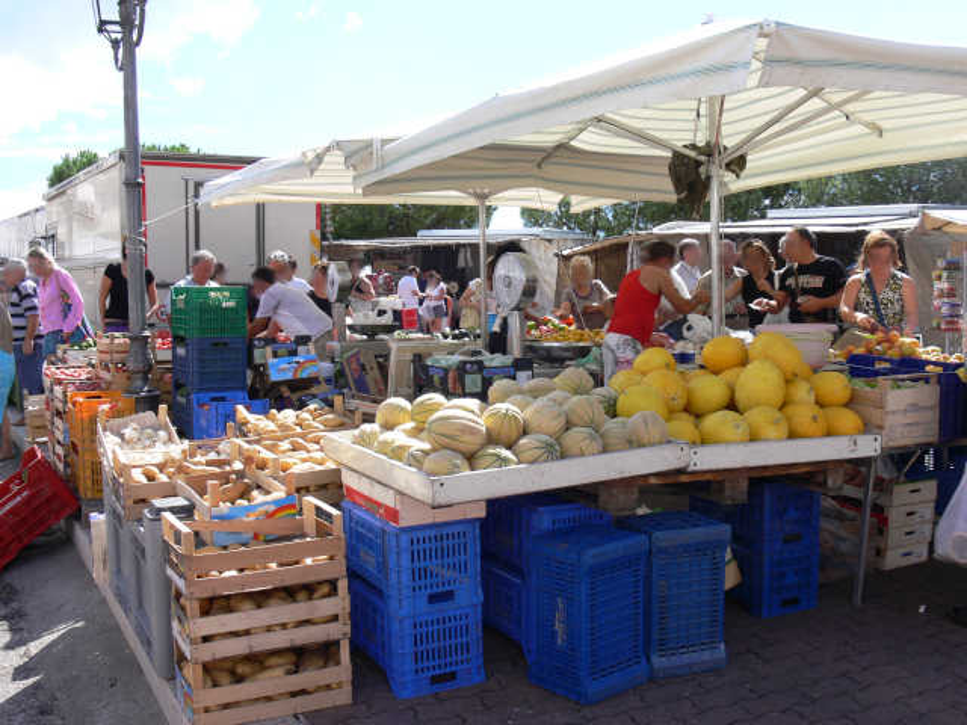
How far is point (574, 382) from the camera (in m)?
4.598
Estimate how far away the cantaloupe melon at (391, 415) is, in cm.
415.6
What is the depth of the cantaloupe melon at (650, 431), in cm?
366.8
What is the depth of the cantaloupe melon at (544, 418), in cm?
363.5
